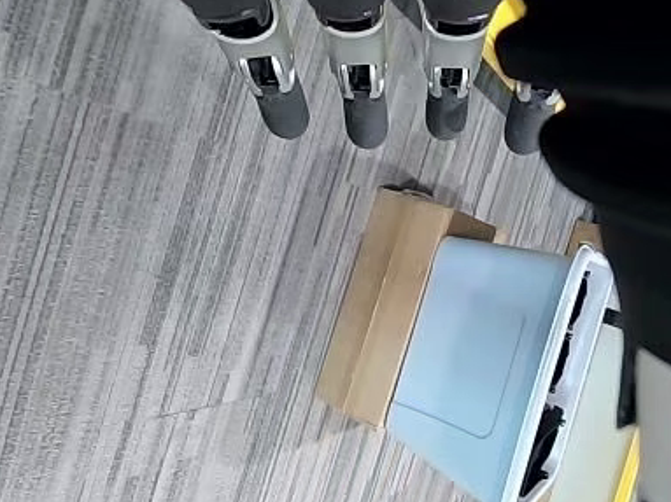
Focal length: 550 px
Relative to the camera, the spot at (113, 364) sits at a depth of 74 cm.
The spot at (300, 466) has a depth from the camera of 112 cm.
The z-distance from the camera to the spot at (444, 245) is 98 cm.
